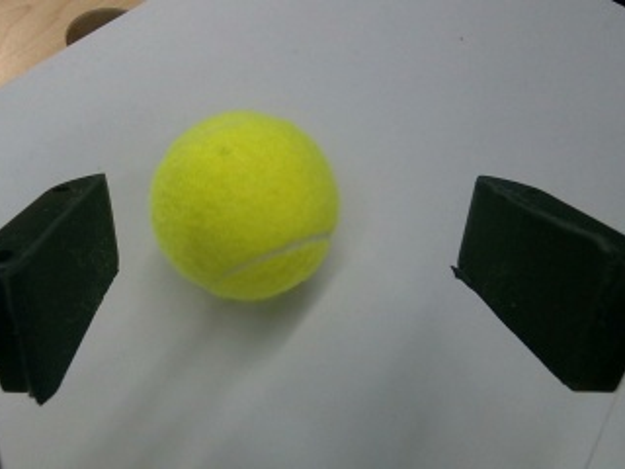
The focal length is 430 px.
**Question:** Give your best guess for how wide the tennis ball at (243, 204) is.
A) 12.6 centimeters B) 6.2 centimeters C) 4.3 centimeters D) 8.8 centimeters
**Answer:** B)

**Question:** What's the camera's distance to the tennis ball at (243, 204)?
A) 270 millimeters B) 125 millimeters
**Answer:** B)

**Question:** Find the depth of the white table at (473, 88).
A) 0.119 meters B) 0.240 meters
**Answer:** B)

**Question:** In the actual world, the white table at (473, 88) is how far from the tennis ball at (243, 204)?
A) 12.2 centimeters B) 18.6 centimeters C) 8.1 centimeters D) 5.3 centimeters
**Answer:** B)

